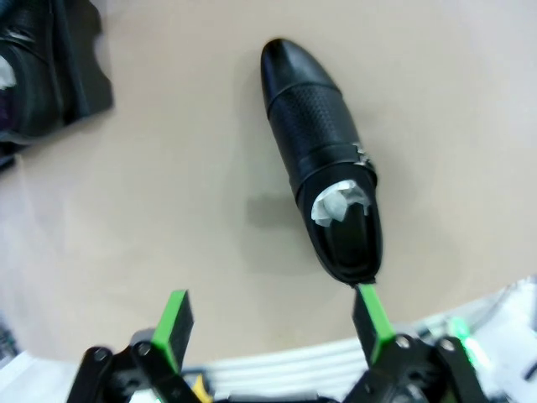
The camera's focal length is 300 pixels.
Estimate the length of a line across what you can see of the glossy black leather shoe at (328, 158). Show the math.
Real span ~ 7.6 cm
Edges: (288, 172), (362, 147)
Apparent span = sqrt((362 - 288)**2 + (172 - 147)**2) = 78 px
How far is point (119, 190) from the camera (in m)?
0.38
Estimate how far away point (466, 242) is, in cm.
34.6
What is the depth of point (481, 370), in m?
0.42
